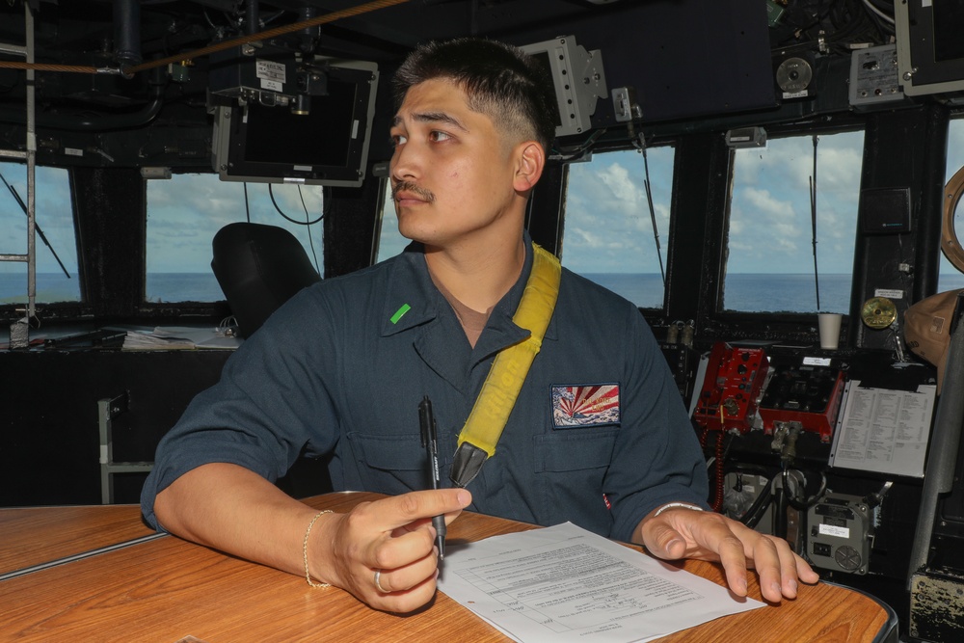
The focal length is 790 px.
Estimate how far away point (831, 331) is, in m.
3.207
